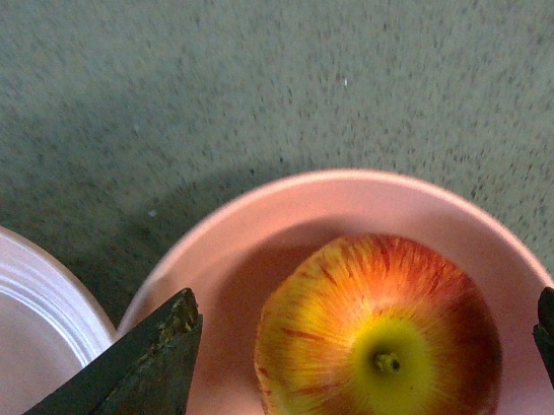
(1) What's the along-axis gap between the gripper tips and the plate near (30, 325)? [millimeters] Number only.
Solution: 25
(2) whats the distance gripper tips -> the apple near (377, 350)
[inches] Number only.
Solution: 0.6
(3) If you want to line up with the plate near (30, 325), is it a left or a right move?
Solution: left
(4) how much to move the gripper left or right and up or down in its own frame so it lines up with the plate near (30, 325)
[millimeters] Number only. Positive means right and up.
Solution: -113, -38
